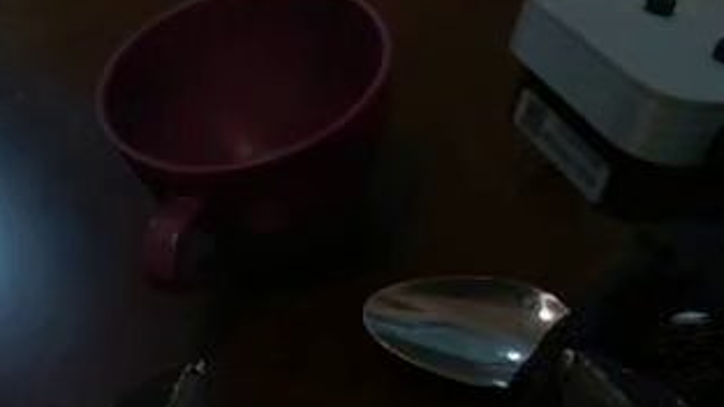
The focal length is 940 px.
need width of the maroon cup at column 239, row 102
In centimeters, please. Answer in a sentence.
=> The breadth of the maroon cup at column 239, row 102 is about 8.4 cm.
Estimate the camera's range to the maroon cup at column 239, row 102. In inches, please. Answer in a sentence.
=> The range from the camera to the maroon cup at column 239, row 102 is 12.9 in.
